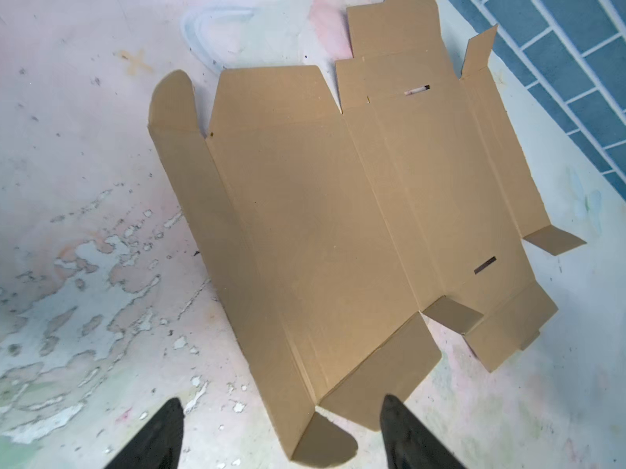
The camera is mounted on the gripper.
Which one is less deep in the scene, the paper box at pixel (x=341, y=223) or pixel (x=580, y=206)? The paper box at pixel (x=341, y=223).
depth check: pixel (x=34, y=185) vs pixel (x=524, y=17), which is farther Pixel (x=524, y=17).
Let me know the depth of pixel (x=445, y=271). 300 millimeters.
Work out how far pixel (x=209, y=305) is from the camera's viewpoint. 172 millimeters.
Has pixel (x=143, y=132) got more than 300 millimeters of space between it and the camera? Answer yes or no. No.
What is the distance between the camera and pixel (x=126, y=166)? 164 millimeters.
